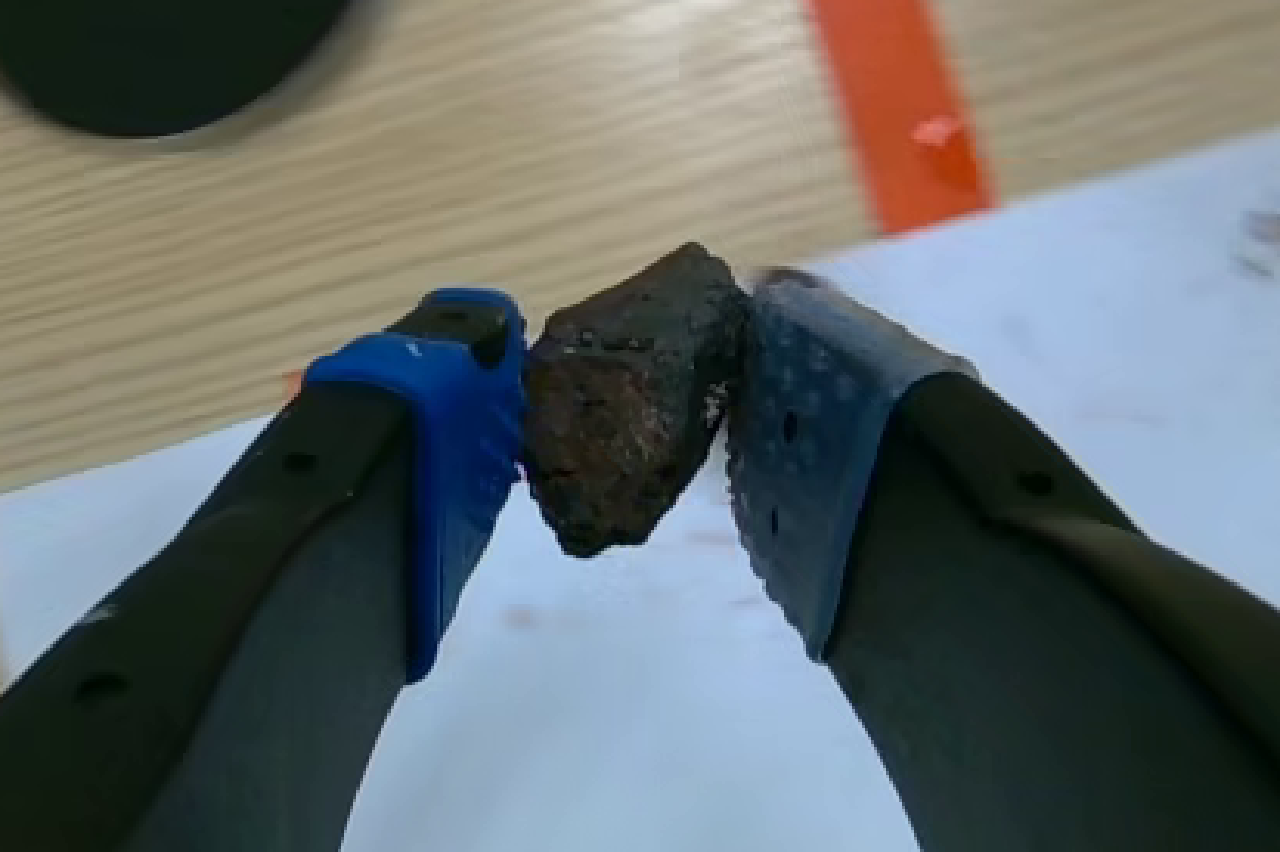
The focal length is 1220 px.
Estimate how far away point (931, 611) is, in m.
0.105
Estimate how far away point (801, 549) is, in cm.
12.6
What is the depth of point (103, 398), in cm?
21.2
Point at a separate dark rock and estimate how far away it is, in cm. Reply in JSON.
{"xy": [627, 376], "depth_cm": 13.1}
